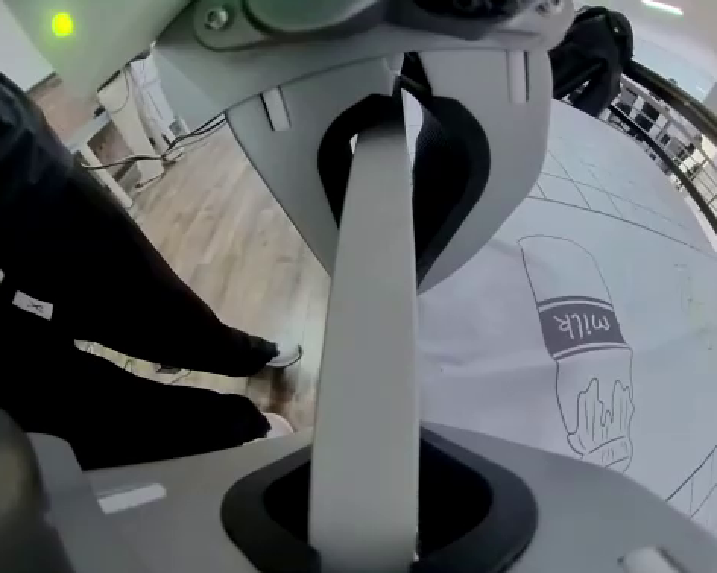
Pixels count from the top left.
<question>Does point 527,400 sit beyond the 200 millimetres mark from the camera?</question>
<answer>No</answer>
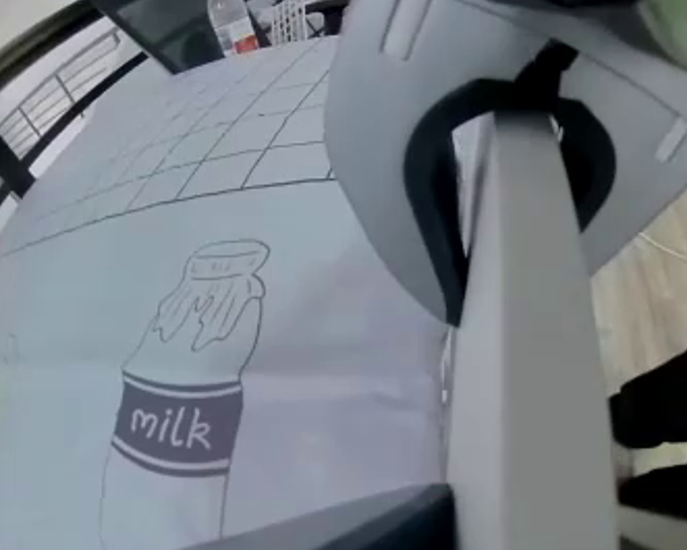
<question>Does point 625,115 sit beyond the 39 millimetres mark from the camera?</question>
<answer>Yes</answer>
